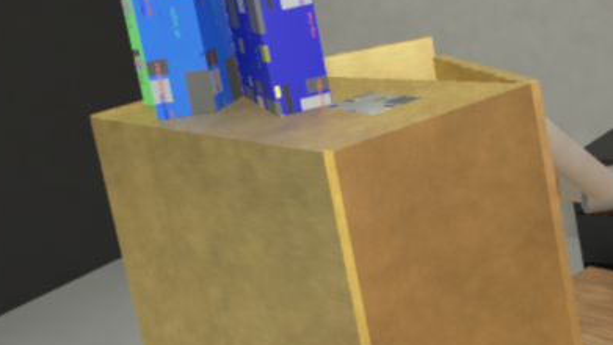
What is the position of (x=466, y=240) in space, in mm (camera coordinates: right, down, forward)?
(129, 55, 839)

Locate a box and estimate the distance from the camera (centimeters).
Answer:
[268, 0], 91.0 centimeters

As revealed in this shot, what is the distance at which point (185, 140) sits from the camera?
96.0 centimetres

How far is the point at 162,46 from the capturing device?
102.1 centimetres

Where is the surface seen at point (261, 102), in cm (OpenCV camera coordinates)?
(-4.6, -7.0, 99.8)

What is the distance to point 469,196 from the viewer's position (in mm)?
836

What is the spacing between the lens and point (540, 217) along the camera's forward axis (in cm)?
88.2

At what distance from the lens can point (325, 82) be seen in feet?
3.078

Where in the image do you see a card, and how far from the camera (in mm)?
[372, 102], 911 mm

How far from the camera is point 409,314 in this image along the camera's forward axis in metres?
0.813

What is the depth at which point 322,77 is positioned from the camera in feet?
3.072

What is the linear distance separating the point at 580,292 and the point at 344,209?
3.328 ft

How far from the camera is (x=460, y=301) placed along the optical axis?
2.760ft
